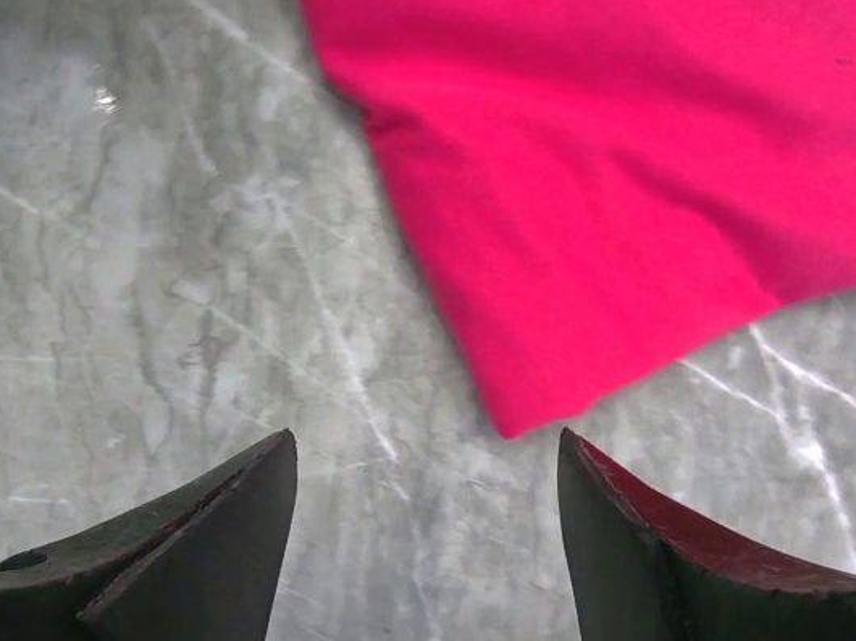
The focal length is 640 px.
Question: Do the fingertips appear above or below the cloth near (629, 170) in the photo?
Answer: below

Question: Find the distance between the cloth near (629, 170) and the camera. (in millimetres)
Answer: 209

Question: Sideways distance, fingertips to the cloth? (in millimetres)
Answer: right by 65

